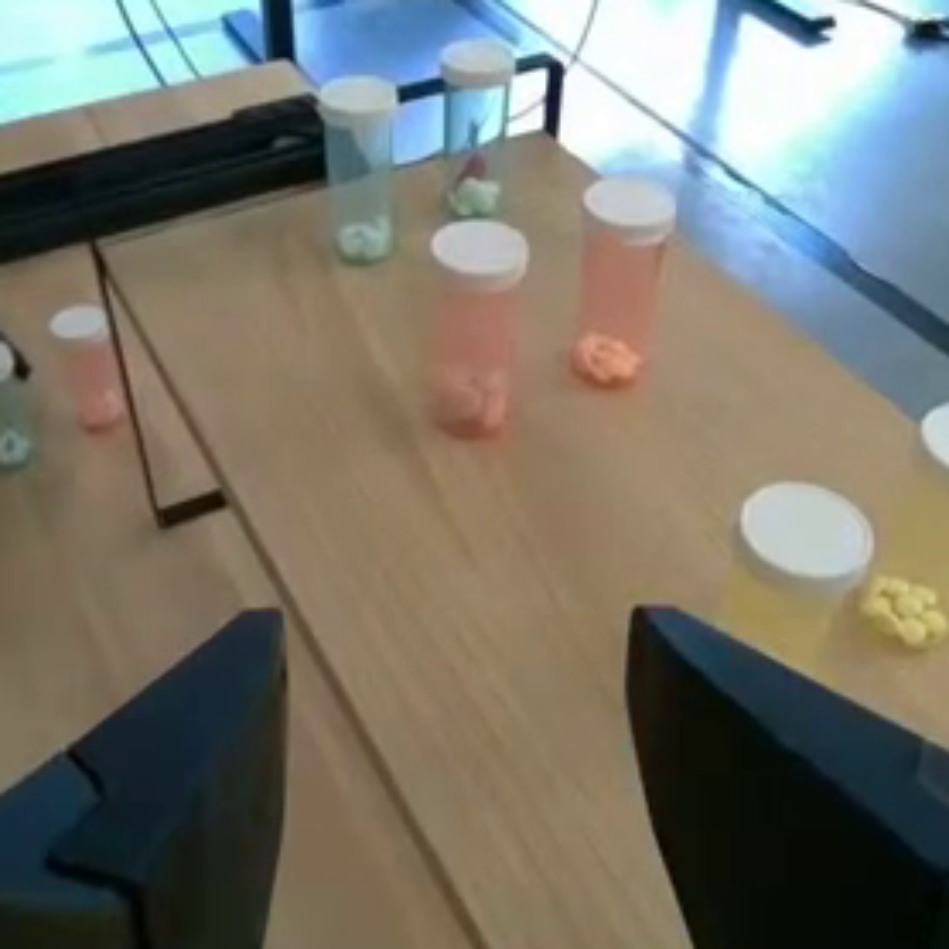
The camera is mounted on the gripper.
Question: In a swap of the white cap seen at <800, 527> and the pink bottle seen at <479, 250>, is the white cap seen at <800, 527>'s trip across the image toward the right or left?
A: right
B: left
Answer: B

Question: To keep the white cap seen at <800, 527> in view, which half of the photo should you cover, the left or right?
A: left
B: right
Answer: A

